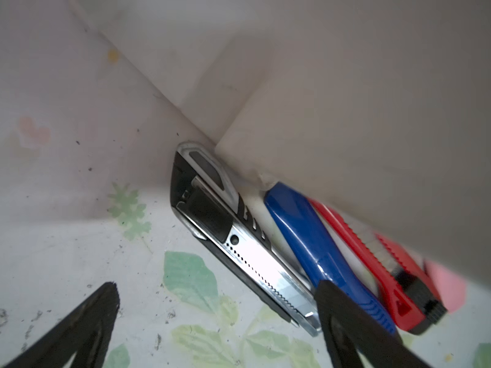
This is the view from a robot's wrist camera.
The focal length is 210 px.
**Holding the gripper still, which way must the blue art knife @ [314, 242] be shifted, right or left as the camera sees it, to end up at the gripper?
Options: right | left**
left

**Suppose the image is cut down the middle and the two halves trade places. Would the red art knife @ [377, 264] then sit in the left-hand half?
Options: no | yes**
yes

**If the silver-and-black art knife @ [236, 242] were mistakenly moved to exactly where the blue art knife @ [314, 242] is, would it shift to the right or left?
Options: left | right**
right

**If the silver-and-black art knife @ [236, 242] were mistakenly moved to exactly where the red art knife @ [377, 264] is, would it shift to the right or left?
Options: left | right**
right

